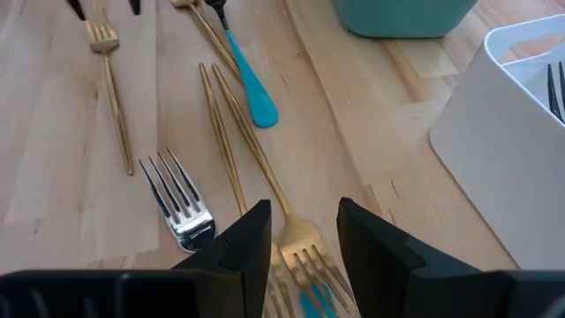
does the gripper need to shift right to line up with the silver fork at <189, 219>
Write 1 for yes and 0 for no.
0

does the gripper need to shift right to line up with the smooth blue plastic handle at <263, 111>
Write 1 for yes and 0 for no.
0

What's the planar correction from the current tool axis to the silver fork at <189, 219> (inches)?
2.7 left / 1.7 down

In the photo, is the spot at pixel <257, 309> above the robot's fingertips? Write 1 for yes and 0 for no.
0

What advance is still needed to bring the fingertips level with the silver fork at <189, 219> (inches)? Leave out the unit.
2.4

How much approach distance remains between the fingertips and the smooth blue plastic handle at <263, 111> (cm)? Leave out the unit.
13.0

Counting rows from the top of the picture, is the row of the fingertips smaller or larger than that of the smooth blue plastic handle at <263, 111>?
larger

